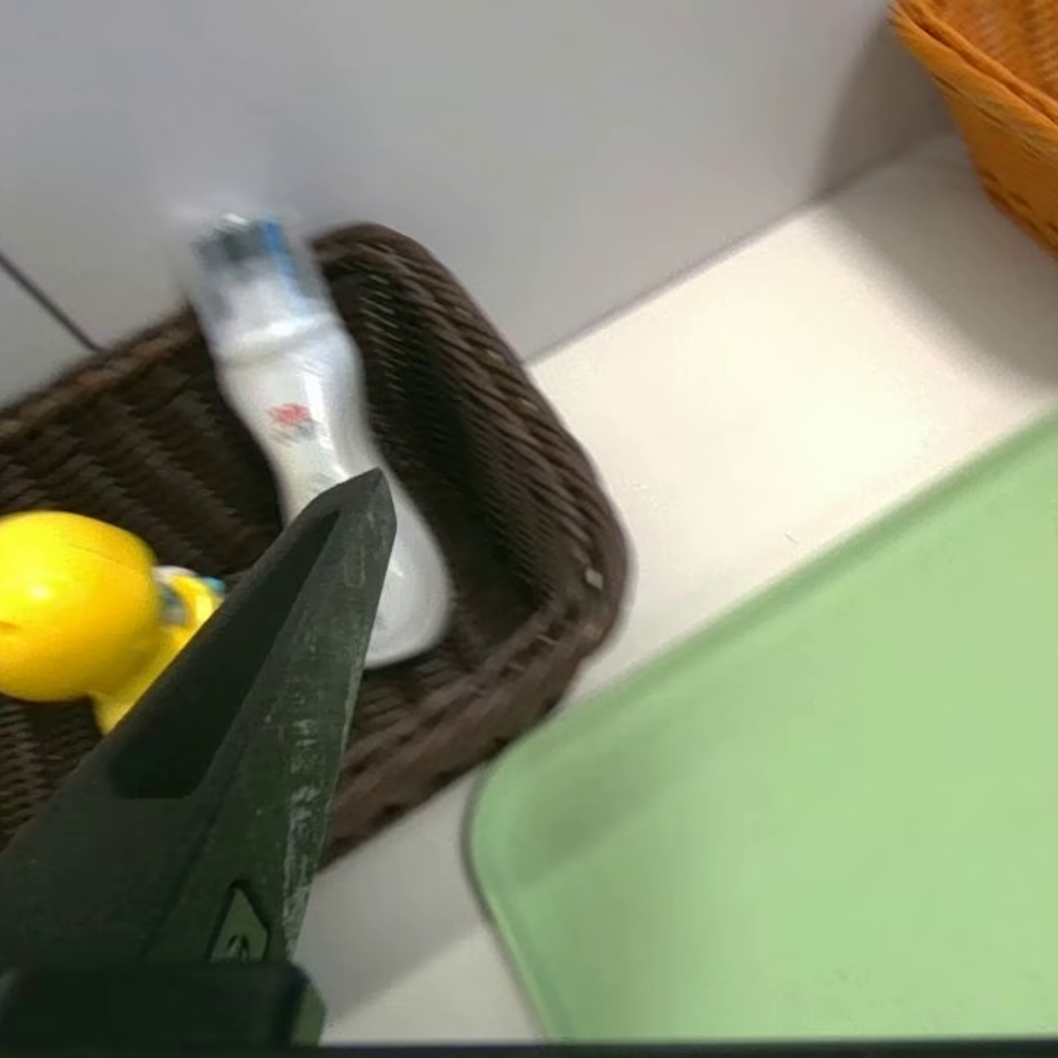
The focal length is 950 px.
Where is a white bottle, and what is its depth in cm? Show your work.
Location: (297, 397)
Edges: (219, 222), (425, 648)
Size in the image = √((425 - 219)² + (648 - 222)²) = 473 px
Physical size ≈ 15.2 cm
Distance from the camera = focal length · physical size / size in the image = 950 · 15.2 / 473 = 30.5 cm
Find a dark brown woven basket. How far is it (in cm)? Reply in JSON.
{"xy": [528, 485], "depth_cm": 29.0}
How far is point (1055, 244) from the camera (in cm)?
40.1
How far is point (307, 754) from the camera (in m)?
0.09
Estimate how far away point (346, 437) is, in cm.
31.0
